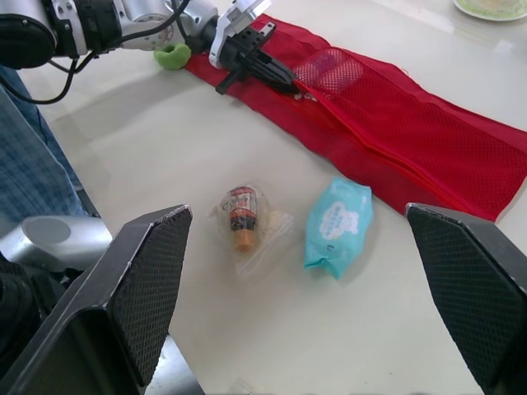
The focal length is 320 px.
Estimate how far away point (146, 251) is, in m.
0.070
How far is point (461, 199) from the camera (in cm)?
30.7
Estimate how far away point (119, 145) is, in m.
0.385
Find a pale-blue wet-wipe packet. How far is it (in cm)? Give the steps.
Pixel: (339, 220)
Edges: (308, 218), (364, 236)
Span in the image = sqrt((364 - 308)^2 + (236 - 218)^2) = 59 px
True span ≈ 5.2 cm
Depth = focal length * true span / span in the image = 320 * 5.2 / 59 = 28.2 cm
